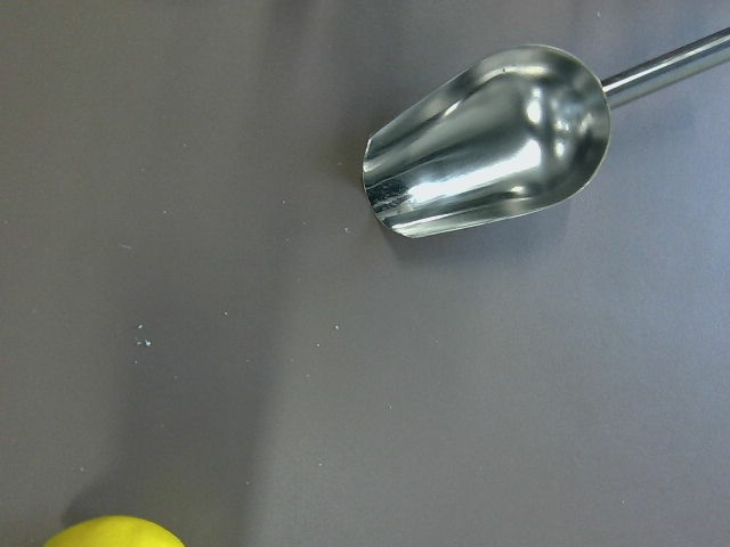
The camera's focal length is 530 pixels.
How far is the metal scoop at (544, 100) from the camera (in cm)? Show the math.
Physical span ≈ 9.1 cm
Opposite edges: (531, 46), (569, 196)
Span in pixels = √((569 − 531)² + (196 − 46)²) = 155 px
Depth = focal length × physical span / span in pixels = 530 × 9.1 / 155 = 31.1 cm
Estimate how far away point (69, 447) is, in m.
0.323
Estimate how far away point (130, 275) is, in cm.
32.9
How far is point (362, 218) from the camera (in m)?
0.339
